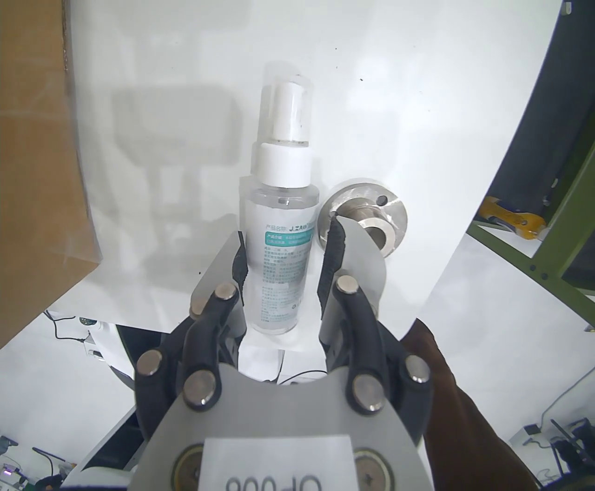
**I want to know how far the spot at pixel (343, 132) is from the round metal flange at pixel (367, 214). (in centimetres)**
4.9 centimetres.

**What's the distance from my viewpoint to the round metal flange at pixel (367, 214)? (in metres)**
0.133 metres.

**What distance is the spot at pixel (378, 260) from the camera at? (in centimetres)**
9.7 centimetres.

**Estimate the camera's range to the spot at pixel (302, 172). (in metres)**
0.108 metres.

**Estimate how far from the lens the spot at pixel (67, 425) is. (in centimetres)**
170.9 centimetres.

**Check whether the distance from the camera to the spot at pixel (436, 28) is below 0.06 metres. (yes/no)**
No.

